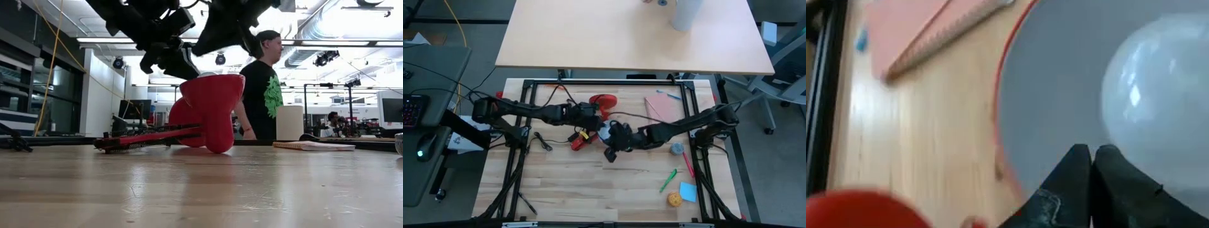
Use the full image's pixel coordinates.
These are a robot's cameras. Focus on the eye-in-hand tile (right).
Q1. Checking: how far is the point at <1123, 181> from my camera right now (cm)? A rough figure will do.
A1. The point at <1123, 181> sits about 8 cm away.

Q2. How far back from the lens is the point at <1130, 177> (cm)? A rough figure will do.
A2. Around 8 cm.

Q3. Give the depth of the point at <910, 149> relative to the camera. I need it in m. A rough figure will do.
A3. I'd say 0.36 m.

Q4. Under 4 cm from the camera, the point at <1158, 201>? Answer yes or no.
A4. no

